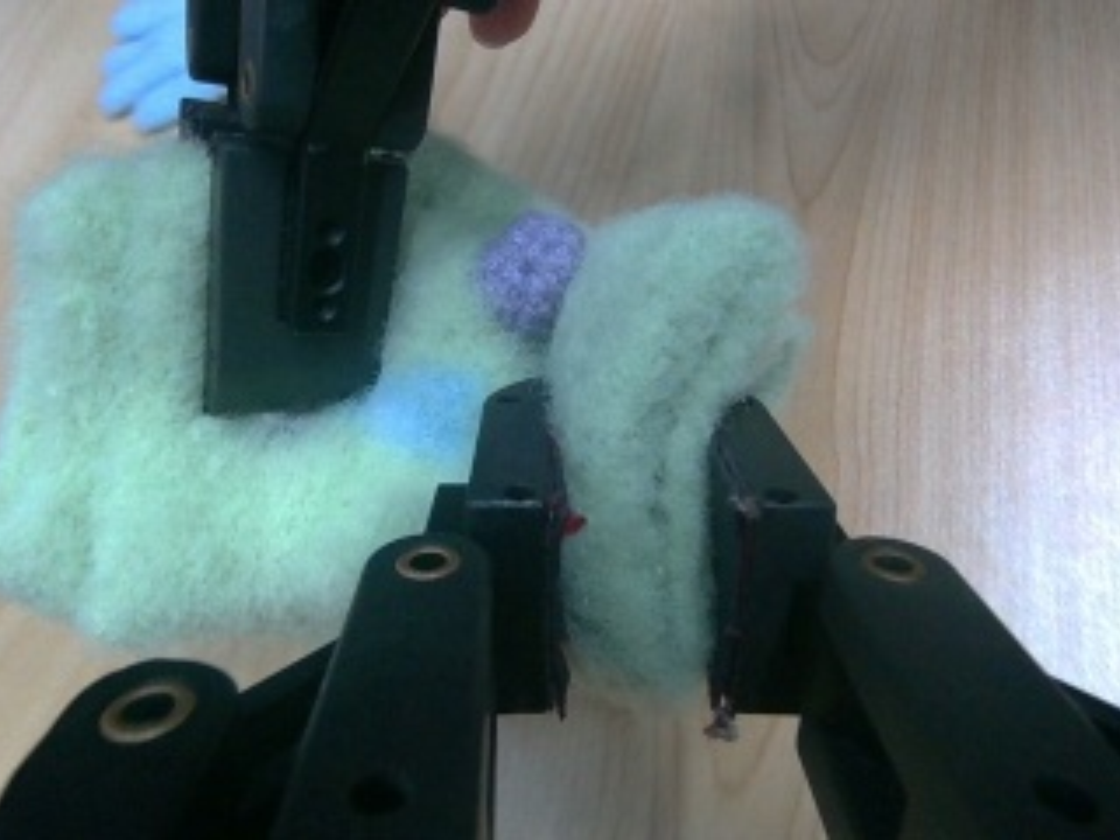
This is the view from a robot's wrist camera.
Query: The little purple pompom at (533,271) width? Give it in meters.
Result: About 0.011 meters, judging by the image.
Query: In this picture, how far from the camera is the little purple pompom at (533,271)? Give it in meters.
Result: It's roughly 0.091 meters from the lens.
